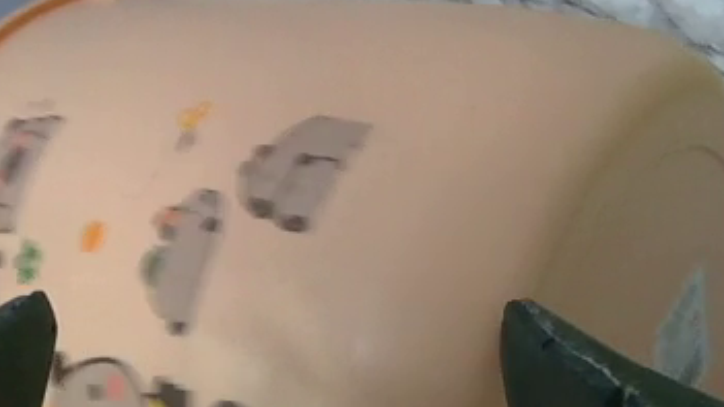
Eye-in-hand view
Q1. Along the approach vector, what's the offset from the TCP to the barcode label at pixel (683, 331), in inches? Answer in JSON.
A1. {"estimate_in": 1.3}

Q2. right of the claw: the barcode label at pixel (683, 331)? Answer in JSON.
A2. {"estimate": true}

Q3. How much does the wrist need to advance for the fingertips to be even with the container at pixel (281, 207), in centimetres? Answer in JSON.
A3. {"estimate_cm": 3.3}

